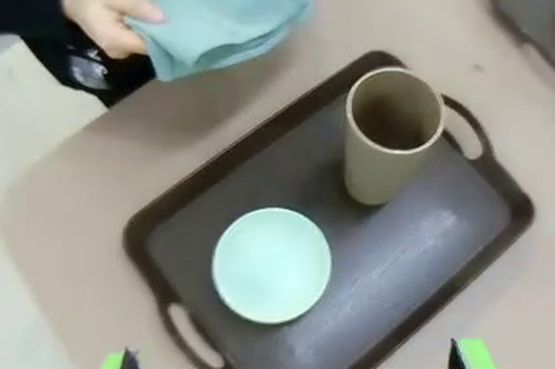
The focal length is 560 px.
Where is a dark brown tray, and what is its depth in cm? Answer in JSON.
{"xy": [405, 255], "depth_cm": 61.0}
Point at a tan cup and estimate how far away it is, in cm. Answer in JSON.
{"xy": [395, 113], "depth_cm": 56.0}
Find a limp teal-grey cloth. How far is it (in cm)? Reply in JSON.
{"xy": [228, 6], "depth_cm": 56.9}
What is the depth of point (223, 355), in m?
0.558
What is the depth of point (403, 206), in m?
0.630
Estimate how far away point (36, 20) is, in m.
0.523
